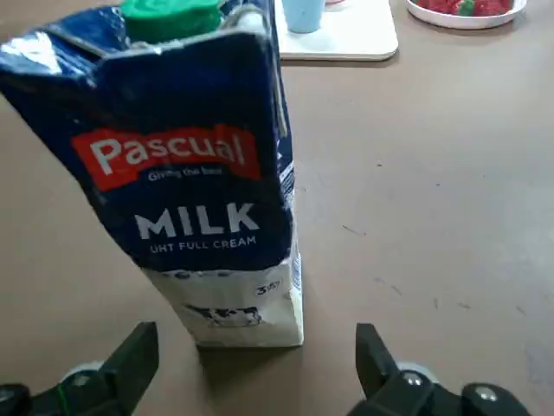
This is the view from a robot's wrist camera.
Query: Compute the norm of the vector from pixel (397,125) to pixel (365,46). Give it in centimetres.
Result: Roughly 17.5 cm.
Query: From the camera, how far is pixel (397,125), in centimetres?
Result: That's 36.9 cm.
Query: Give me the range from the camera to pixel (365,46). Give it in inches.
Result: 18.7 in or so.
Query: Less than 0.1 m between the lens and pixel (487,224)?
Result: No
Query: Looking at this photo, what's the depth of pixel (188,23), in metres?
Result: Maybe 0.100 m.
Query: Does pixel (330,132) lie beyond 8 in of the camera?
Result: Yes
